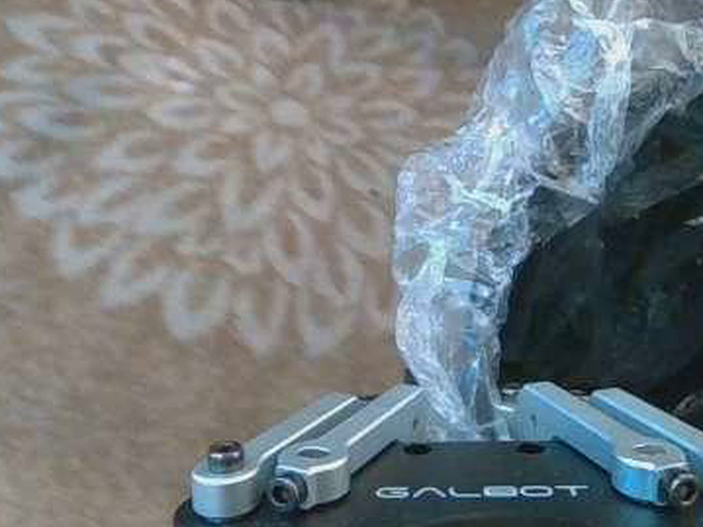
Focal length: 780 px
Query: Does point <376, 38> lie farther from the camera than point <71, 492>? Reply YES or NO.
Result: YES
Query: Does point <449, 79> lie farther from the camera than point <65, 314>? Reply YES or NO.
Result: YES
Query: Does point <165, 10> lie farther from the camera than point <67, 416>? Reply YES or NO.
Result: YES
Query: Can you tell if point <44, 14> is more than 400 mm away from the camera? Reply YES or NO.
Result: YES
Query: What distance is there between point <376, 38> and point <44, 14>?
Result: 293 mm
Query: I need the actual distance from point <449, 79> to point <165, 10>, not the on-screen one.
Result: 266 mm
